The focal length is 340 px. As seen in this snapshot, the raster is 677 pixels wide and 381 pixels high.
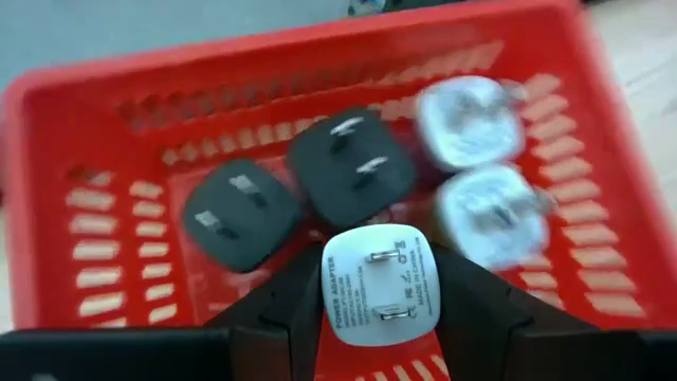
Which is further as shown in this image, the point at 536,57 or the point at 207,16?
the point at 207,16

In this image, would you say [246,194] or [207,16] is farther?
[207,16]

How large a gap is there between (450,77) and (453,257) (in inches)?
2.55

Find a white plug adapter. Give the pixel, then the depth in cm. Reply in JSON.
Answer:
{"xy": [378, 285], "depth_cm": 8.6}

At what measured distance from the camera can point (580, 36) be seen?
94 mm

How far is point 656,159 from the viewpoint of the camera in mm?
155

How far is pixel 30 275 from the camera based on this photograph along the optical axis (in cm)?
7.7

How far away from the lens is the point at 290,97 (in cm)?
11.4

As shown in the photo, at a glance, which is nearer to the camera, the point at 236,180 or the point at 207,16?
the point at 236,180

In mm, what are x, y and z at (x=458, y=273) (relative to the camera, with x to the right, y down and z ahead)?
(28, 19, 82)

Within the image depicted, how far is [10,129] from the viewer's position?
8.2 centimetres

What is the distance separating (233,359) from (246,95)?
0.088 metres

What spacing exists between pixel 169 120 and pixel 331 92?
0.176ft

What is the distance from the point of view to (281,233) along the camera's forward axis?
98mm

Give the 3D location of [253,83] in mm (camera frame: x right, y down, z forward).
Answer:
(-27, -34, 104)

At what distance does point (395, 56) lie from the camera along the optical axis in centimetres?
10.7

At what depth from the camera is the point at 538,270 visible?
11.8cm

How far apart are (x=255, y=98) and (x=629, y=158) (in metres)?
0.107
